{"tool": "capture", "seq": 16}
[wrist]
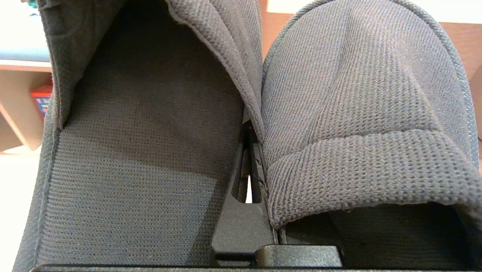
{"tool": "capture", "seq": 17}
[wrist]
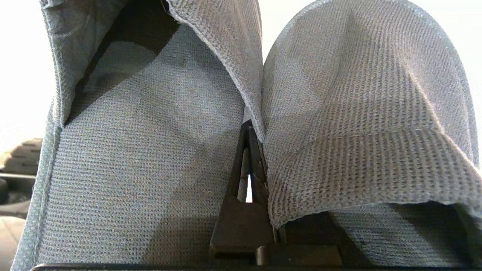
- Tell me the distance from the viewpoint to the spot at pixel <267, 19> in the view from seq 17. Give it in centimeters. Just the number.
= 38.8
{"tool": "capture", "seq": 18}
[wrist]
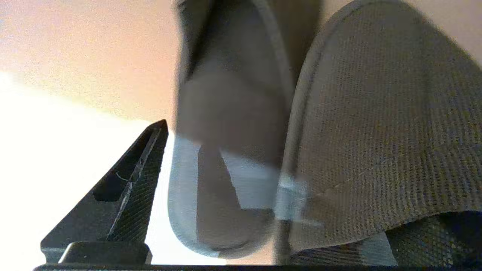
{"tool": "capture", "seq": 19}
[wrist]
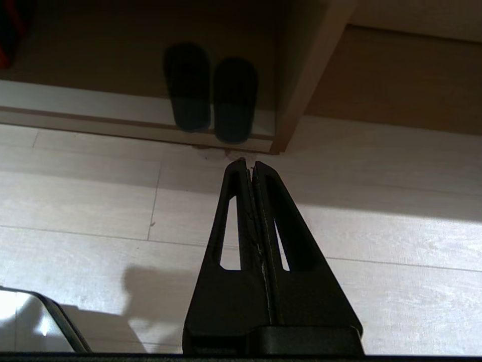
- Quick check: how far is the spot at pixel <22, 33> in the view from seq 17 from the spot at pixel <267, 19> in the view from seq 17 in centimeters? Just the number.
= 40.7
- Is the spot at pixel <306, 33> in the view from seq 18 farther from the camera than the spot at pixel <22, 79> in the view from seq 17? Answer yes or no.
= no
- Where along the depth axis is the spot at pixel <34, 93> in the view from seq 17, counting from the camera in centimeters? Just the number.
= 43.5
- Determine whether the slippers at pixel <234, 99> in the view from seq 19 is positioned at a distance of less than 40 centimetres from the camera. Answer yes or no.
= no
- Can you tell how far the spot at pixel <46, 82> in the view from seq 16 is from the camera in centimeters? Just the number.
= 91.0
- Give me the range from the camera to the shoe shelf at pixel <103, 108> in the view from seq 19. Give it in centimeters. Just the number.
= 72.1
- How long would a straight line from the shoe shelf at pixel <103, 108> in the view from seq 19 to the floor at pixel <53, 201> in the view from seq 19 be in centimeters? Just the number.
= 23.3
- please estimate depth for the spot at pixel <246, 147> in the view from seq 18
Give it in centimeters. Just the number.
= 12.8
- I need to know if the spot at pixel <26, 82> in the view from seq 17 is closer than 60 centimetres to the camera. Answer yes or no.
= yes
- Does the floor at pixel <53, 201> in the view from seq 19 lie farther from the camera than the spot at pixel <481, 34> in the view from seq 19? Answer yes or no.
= no
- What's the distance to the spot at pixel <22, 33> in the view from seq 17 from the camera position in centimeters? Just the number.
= 40.1
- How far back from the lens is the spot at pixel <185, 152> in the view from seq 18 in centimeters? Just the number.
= 13.2
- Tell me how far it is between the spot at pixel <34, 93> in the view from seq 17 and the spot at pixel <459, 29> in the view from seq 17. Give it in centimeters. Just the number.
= 73.6
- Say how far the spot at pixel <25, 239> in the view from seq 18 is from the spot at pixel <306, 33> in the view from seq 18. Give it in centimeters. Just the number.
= 30.6
